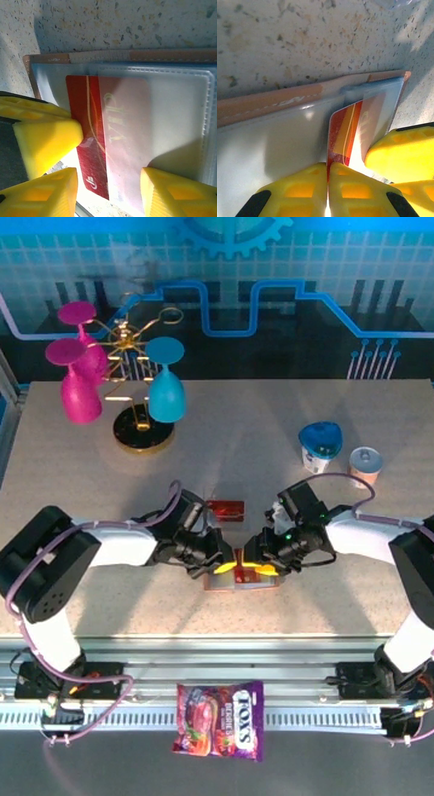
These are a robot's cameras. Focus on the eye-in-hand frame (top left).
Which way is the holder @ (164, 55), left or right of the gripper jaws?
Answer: right
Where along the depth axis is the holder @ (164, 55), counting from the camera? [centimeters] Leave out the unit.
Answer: 7.1
